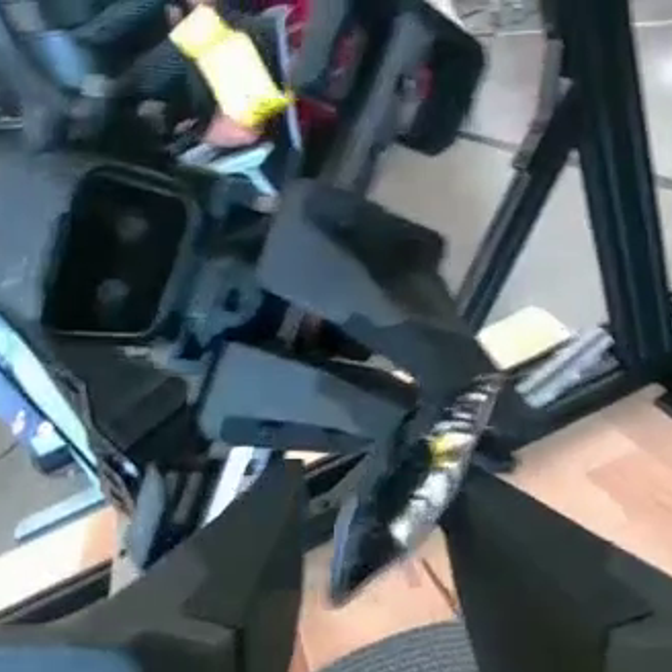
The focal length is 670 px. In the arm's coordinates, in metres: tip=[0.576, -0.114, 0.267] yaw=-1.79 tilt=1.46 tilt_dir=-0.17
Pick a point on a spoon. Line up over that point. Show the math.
Spoon: pixel (425, 470)
Going straight down, the gripper lands at: (396, 518)
Error right in the image: about 0.007 m
Error up in the image: about 0.006 m
Image right, in the arm's axes = (cos(yaw), sin(yaw)) = (cos(-1.79), sin(-1.79)) = (-0.217, -0.976)
Image up, in the arm's axes = (-sin(yaw), cos(yaw)) = (0.976, -0.217)
Move = error right * image right + error up * image up = 0.007 * (-0.217, -0.976) + 0.006 * (0.976, -0.217) = (0.004, -0.008) m
New position = tip + move = (0.576, -0.114) + (0.004, -0.008) = (0.580, -0.122) m
Distance to move = sqrt(0.004^2 + (-0.008)^2) = 0.009 m
Lined up before the move (within 0.02 m)? 0.009 < 0.02, so yes
